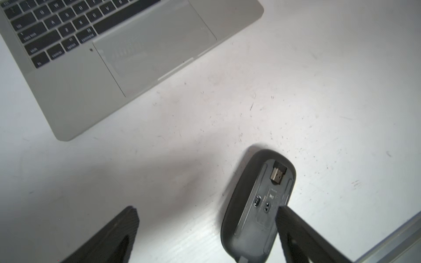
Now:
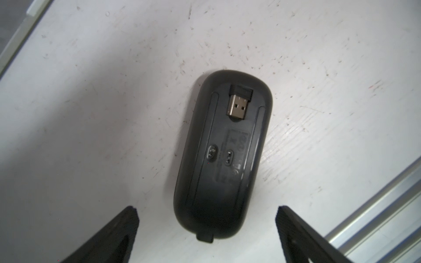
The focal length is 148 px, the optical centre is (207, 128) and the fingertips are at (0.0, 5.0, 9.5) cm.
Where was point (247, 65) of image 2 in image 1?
[280, 147]
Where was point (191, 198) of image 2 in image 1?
[239, 228]
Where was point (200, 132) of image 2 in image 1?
[252, 185]
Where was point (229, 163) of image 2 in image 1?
[267, 211]
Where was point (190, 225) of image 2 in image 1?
[232, 250]
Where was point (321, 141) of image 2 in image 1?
[321, 211]
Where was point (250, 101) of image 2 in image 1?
[284, 174]
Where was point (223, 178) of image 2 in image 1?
[261, 220]
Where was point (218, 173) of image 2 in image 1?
[259, 216]
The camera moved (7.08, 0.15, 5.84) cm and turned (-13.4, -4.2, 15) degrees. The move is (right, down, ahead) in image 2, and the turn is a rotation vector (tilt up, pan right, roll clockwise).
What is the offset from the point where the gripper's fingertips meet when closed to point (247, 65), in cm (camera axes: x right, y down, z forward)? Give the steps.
Same point in image 1: (280, 147)
Lens distortion: small
Corrected for the turn = (280, 147) rotated by (13.4, 4.2, -15) degrees = (293, 91)
Parallax in x = 293 - 247 = 46 px
Pixels from centre = 293 - 207 = 86 px
Depth = (focal length × move right - pixels from centre × move ahead) / parallax = (148 × 7.08 - 86 × 5.84) / 46 = (1047.84 - 502.24) / 46 = 545.6 / 46 = 11.9 cm
Right of the camera ≈ 3.2 cm
Down from the camera ≈ -4.8 cm
From the fingertips = (right, down, depth) - fingertips = (3.2, -4.8, 11.9) - (0.0, 5.0, 9.5) = (3.2, -9.8, 2.4) cm
If I closed now, would that point be between the fingertips? no
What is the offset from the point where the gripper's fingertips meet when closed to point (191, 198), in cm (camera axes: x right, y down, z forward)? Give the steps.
Same point in image 1: (239, 228)
Lens distortion: small
Corrected for the turn = (239, 228) rotated by (13.4, 4.2, -15) degrees = (265, 174)
Parallax in x = 265 - 191 = 74 px
Pixels from centre = 265 - 207 = 58 px
Depth = (focal length × move right - pixels from centre × move ahead) / parallax = (148 × 7.08 - 58 × 5.84) / 74 = (1047.84 - 338.72) / 74 = 709.12 / 74 = 9.6 cm
Right of the camera ≈ -1.1 cm
Down from the camera ≈ 4.2 cm
From the fingertips = (right, down, depth) - fingertips = (-1.1, 4.2, 9.6) - (0.0, 5.0, 9.5) = (-1.1, -0.8, 0.1) cm
If I closed now, would that point be between the fingertips? yes
